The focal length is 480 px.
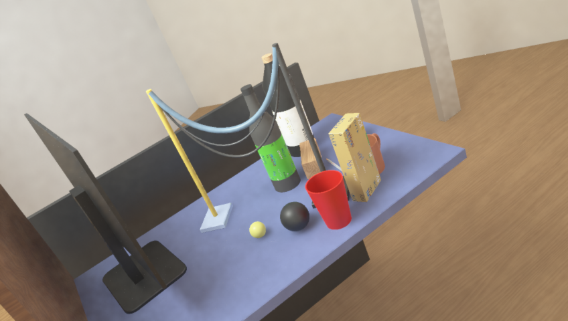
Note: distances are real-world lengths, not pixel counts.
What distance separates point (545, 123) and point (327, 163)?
1650mm

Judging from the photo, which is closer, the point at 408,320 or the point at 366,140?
the point at 366,140

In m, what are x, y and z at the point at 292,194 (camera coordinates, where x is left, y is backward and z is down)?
(-0.022, -1.268, 0.091)

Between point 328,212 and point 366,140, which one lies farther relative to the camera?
point 366,140

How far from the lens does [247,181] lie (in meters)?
1.419

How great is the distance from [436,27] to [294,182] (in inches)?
67.11

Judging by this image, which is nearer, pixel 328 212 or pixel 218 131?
pixel 328 212

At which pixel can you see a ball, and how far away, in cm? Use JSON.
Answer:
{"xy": [257, 229], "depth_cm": 113.3}

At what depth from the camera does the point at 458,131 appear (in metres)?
2.671

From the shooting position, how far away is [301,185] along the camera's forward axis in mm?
1291

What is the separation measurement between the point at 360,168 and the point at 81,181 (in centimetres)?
60.5

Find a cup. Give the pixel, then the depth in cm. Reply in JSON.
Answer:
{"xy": [330, 199], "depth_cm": 102.6}

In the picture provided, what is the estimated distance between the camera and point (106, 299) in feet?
3.833

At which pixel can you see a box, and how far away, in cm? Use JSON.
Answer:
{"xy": [355, 156], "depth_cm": 107.9}

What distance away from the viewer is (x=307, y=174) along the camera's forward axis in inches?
51.07

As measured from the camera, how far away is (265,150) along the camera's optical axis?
1233mm

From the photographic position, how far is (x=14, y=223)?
1026 millimetres

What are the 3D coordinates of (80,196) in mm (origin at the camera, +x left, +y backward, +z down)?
(443, -1043, 79)

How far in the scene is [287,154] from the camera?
125.9 cm

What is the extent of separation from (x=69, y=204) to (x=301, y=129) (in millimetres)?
697
